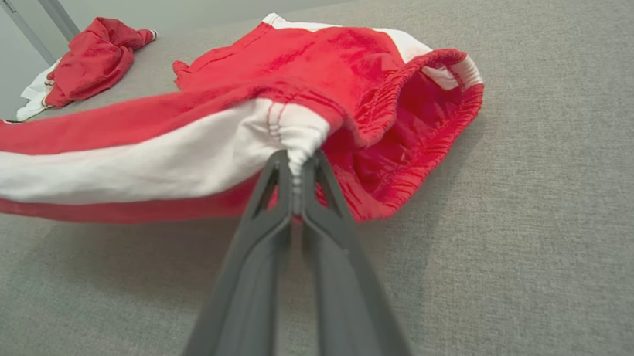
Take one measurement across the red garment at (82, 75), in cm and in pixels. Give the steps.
Real size: about 14.7 cm
Endpoints: (57, 106), (125, 24)
Size in pixels = sqrt((125 - 57)^2 + (106 - 24)^2) = 107 px
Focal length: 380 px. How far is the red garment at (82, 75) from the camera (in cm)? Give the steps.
Distance = focal length * real size / size in pixels = 380 * 14.7 / 107 = 52.2 cm
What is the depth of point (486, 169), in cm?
21.8
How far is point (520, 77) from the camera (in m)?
0.262
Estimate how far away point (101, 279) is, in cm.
26.6
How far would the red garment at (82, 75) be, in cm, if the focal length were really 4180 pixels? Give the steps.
Distance = focal length * real size / size in pixels = 4180 * 14.7 / 107 = 574.3 cm
